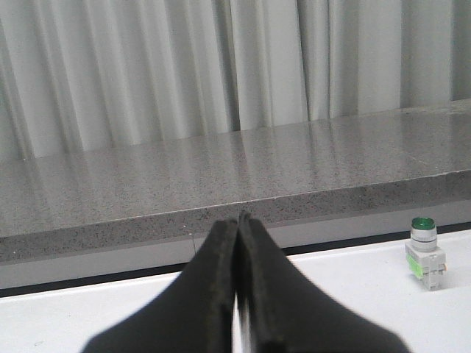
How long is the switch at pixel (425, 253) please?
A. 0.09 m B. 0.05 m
A
